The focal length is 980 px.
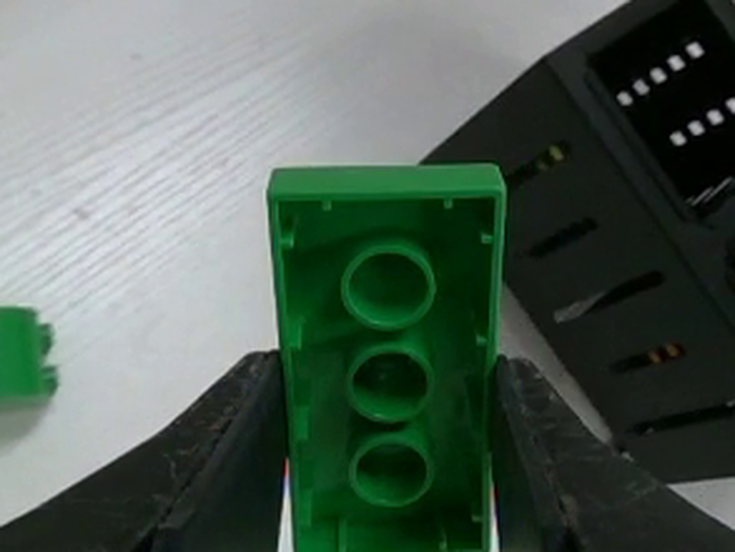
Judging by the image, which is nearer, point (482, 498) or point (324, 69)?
point (482, 498)

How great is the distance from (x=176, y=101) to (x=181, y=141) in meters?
0.019

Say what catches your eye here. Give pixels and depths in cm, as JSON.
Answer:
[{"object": "long green brick", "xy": [380, 279], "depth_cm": 13.6}]

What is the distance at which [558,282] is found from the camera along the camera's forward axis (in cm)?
42.7

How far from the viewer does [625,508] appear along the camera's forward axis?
3.37 inches

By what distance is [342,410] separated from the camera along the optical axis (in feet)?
0.485

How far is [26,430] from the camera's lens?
38.4 cm

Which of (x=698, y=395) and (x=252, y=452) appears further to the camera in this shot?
(x=698, y=395)

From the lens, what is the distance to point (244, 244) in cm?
43.5

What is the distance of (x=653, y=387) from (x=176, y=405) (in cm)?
20.1

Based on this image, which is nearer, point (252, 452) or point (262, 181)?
point (252, 452)

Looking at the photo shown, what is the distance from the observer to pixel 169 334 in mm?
414

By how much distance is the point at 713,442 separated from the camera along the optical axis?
0.405 metres

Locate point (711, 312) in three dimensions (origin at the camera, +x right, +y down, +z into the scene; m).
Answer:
(0.130, 0.014, 0.363)

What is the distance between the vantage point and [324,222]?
0.132 metres

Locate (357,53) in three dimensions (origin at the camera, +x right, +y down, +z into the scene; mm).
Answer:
(-4, -109, 481)

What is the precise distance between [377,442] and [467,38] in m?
0.395

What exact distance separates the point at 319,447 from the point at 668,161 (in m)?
0.354
